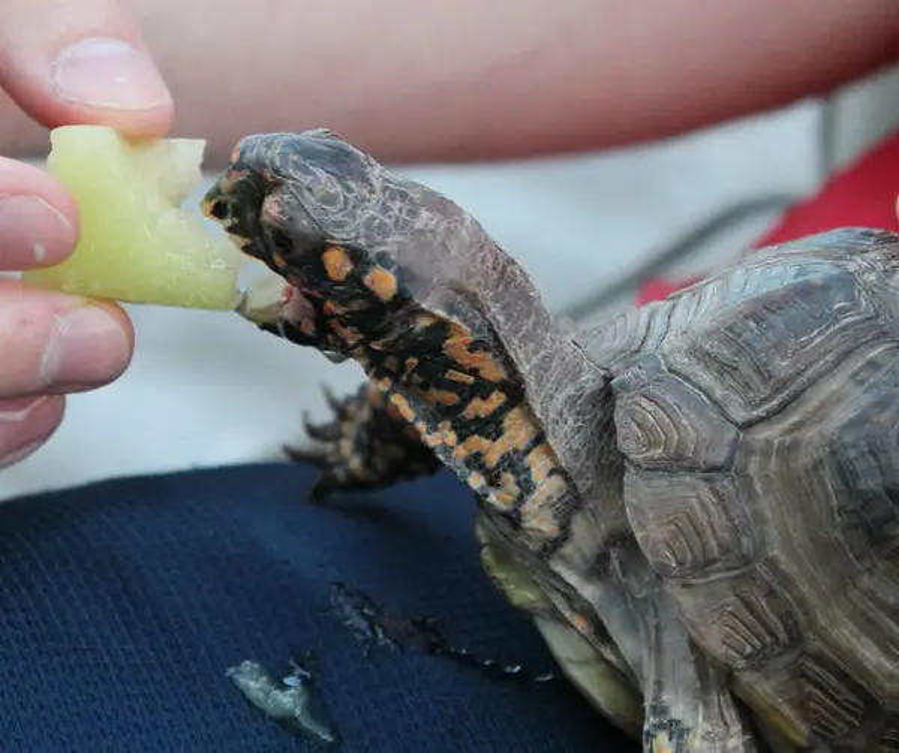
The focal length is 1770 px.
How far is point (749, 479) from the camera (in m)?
0.204
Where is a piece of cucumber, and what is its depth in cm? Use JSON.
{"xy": [138, 223], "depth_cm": 20.3}
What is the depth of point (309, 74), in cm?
29.6
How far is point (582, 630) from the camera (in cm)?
22.1
